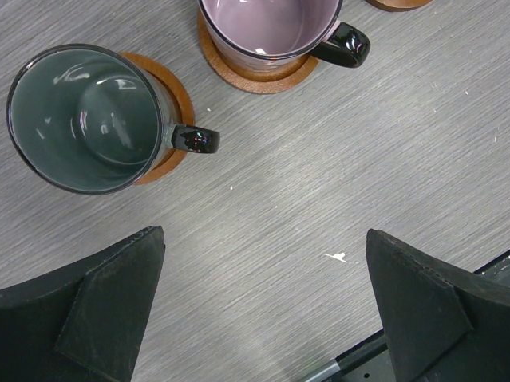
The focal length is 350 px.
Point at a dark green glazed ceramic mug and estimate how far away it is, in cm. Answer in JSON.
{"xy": [94, 128], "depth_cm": 28.3}
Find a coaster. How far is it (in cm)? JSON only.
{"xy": [273, 82], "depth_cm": 29.3}
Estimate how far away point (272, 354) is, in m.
0.363
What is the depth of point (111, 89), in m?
0.275
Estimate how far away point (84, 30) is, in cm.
28.1
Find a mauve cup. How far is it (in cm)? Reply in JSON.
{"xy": [266, 31], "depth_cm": 28.5}
